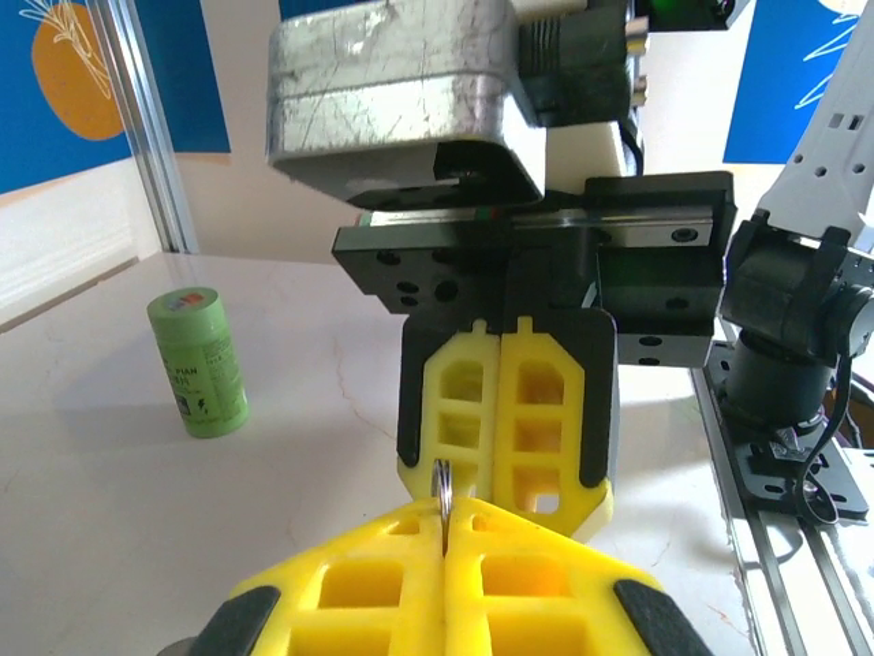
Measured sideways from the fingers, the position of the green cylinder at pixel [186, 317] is 176 millimeters to the left.
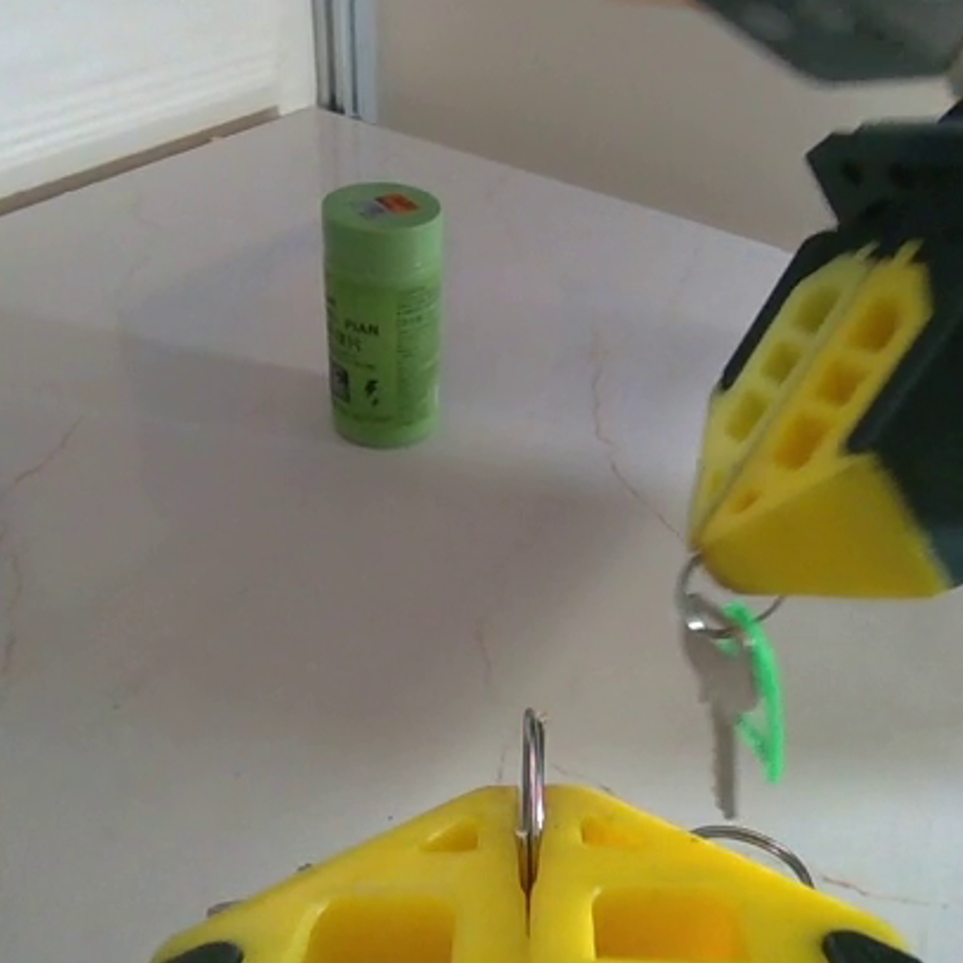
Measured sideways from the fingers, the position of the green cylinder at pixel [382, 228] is 57 millimeters to the left.
